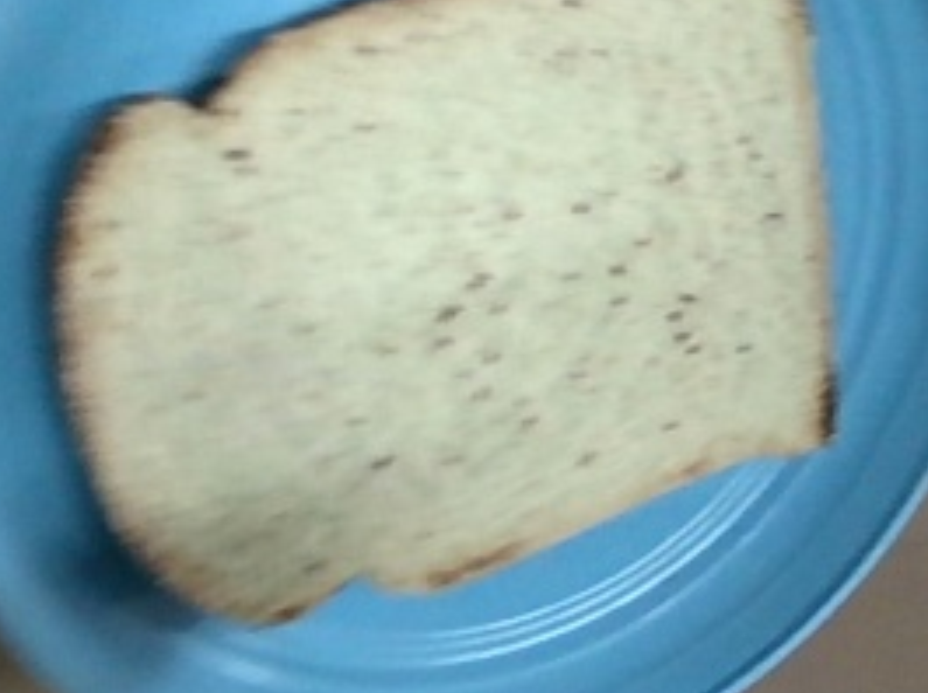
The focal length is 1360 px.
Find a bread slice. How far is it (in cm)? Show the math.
Position in the image: (456, 260)
Endpoints: (68, 396), (822, 167)
Apparent size = sqrt((822 - 68)**2 + (396 - 167)**2) = 788 px
True size ~ 13.9 cm
Depth = focal length * true size / apparent size = 1360 * 13.9 / 788 = 24.0 cm
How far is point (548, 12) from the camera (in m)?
0.22
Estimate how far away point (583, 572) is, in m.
0.27
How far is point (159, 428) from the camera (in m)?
0.21
